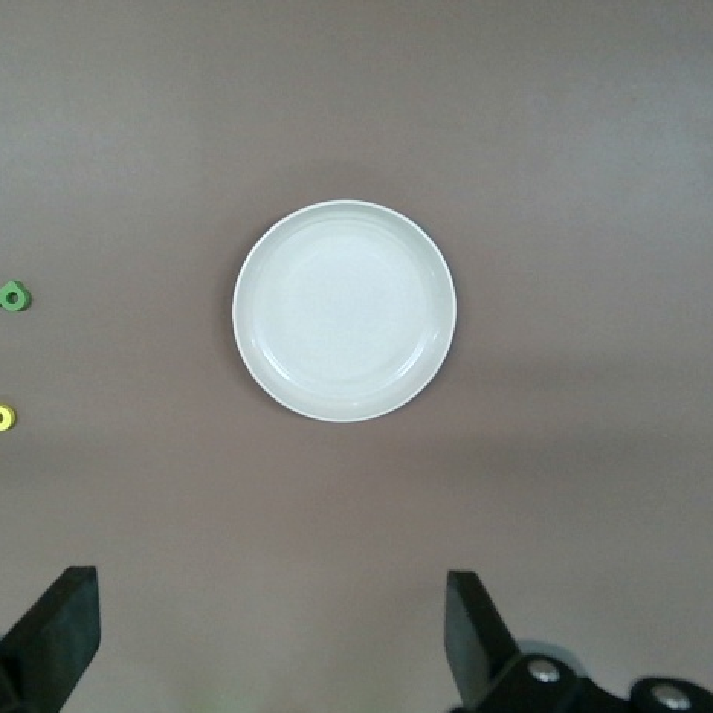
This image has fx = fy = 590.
**Question:** To line the hand up with the beige plate near (344, 310), how far left or right, and how far up or down in m? Tell me briefly.
**Answer:** Translate 0.040 meters right and 0.069 meters up.

**Question:** What depth does the camera see the beige plate near (344, 310) at in m? Tell me briefly.
**Answer:** 0.543 meters.

